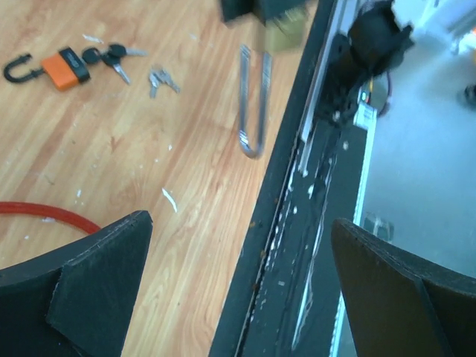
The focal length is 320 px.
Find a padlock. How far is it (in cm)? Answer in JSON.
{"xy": [63, 66], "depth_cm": 39.6}
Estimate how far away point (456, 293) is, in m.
0.064
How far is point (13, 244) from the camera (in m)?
0.341
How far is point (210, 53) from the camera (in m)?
0.497
